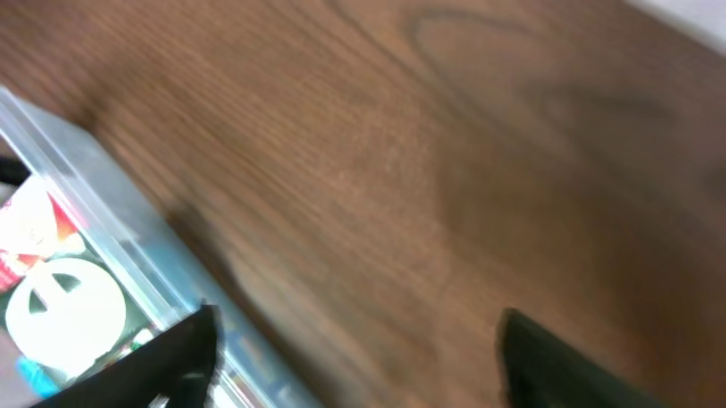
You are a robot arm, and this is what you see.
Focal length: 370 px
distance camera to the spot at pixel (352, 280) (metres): 0.25
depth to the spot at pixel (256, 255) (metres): 0.26
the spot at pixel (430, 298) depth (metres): 0.25
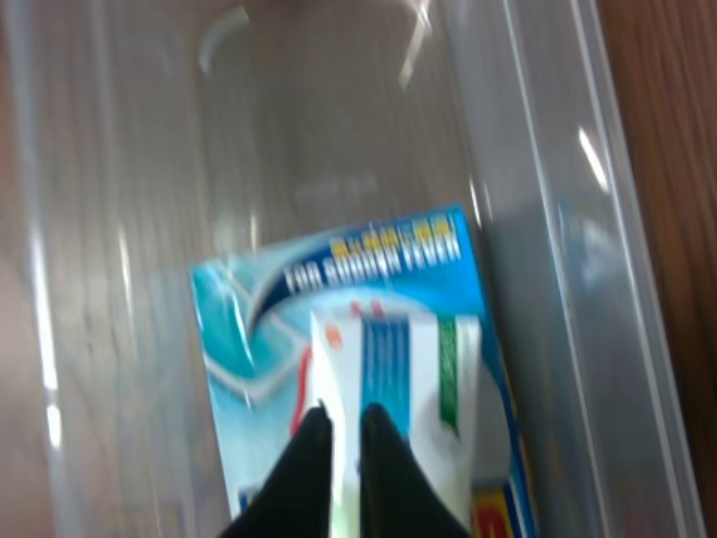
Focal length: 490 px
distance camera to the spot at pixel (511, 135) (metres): 0.20
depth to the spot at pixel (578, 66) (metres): 0.21
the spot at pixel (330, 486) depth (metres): 0.06
